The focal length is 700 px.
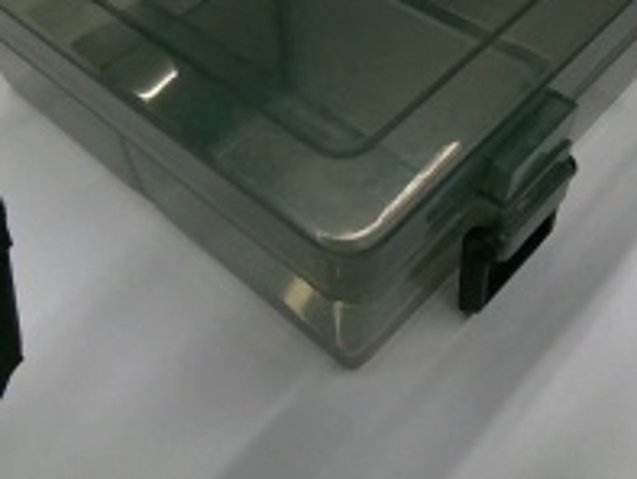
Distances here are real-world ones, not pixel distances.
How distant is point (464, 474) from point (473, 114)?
62mm

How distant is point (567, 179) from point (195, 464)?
8.5cm

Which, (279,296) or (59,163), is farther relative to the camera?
(59,163)

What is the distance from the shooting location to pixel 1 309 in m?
0.086

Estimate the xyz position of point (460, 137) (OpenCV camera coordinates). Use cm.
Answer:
(2.3, -1.6, 11.1)

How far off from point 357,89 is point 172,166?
0.035 meters

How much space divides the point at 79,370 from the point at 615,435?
102mm

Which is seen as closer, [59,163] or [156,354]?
[156,354]

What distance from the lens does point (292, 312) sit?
0.138 meters

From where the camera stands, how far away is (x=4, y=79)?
0.620 feet

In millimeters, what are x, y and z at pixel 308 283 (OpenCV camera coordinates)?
(-2, 7, 110)

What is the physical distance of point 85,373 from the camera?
0.139 metres

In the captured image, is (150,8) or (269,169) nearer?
(269,169)

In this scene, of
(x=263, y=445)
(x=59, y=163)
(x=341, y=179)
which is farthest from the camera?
(x=59, y=163)

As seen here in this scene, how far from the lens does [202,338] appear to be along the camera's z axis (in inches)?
5.61

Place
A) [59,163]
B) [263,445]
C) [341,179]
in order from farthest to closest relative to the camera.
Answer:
1. [59,163]
2. [263,445]
3. [341,179]

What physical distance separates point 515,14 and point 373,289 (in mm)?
59

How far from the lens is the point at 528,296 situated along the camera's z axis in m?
0.144

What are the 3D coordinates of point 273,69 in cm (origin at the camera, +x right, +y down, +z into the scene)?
(-0.8, -3.0, 12.4)

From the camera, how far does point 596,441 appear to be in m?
0.127

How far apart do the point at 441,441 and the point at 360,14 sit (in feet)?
0.264

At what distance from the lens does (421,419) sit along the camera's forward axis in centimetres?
13.0

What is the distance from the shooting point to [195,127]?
116 mm
